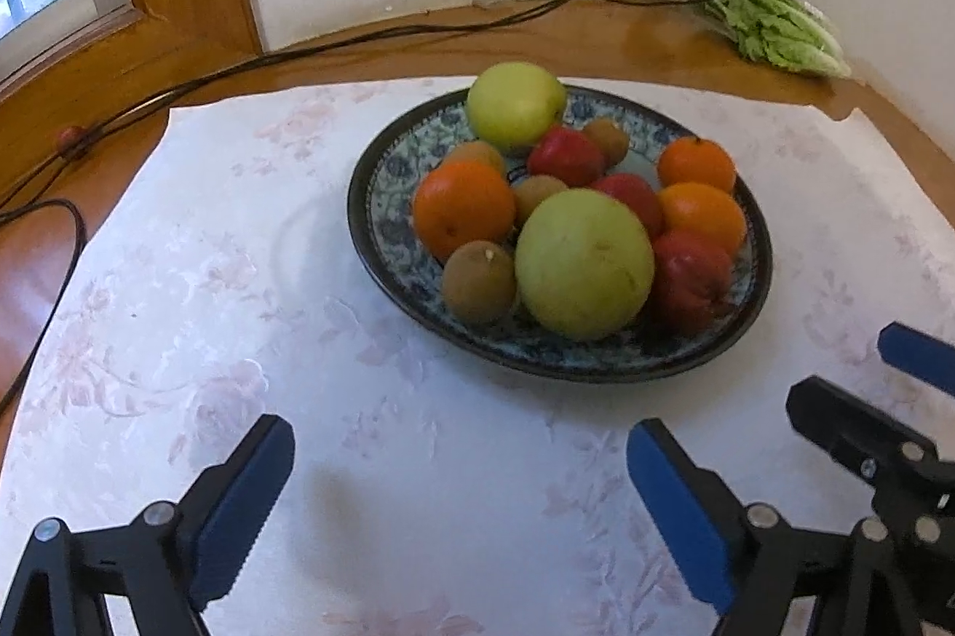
Question: Which side is the large green apple at (584,261) on compared to the patterned plate at (386,179) in the image, right or left?
Answer: right

Question: Which way, closer to the camera or farther from it, must the large green apple at (584,261) be carried to arrive at the patterned plate at (386,179)?
Answer: farther

Question: Is the large green apple at (584,261) too wide to fit between the fingers when they open to 2.5 cm?
Answer: yes

Question: With respect to the patterned plate at (386,179), does the small brown kiwi at (478,284) appear down or up in the frame?
Answer: down

Question: As the camera sees it, how much left or right, up or down, and forward or back does the small brown kiwi at (478,284) need to travel to get to the orange at (462,201)? I need it in centimetres.
Answer: left: 0.5; up: 2.6; forward: 0.9

